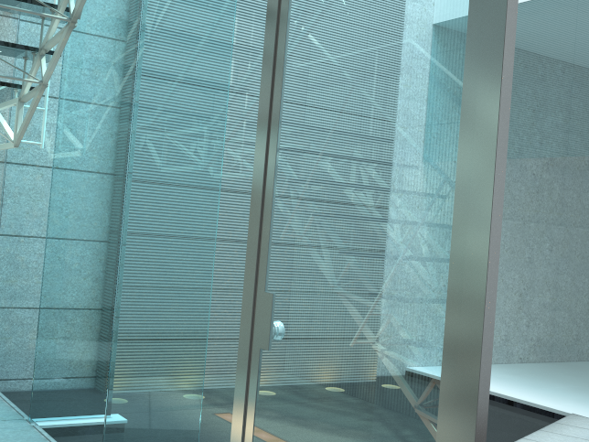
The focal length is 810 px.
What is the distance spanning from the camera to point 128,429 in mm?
2751

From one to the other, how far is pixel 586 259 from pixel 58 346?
531 cm

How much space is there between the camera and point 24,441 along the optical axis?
11.2 feet

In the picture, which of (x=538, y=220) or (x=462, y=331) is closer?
(x=462, y=331)

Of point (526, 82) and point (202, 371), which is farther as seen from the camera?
point (526, 82)

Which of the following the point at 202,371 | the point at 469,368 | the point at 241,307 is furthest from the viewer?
the point at 202,371

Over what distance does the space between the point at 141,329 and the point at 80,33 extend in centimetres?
150

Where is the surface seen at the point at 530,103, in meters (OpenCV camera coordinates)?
(1.57, -0.78, 5.36)

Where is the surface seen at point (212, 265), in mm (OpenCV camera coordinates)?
(-234, 128, 2327)

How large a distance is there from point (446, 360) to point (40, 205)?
2.81 m

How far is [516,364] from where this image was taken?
6788 millimetres

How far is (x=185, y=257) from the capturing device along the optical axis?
249 cm

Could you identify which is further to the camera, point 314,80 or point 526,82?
point 526,82

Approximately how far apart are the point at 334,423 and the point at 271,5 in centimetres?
108

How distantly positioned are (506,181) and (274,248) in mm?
5027

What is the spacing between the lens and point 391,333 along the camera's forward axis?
164 centimetres

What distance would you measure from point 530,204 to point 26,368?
455 centimetres

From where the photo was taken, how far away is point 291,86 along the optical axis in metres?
2.03

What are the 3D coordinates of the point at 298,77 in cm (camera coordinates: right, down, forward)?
(1, -36, 201)

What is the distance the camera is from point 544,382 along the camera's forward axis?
596 cm

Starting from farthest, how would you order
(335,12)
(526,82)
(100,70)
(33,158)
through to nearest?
(526,82) → (33,158) → (100,70) → (335,12)

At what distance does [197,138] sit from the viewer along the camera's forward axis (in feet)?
8.14

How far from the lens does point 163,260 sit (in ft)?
8.59
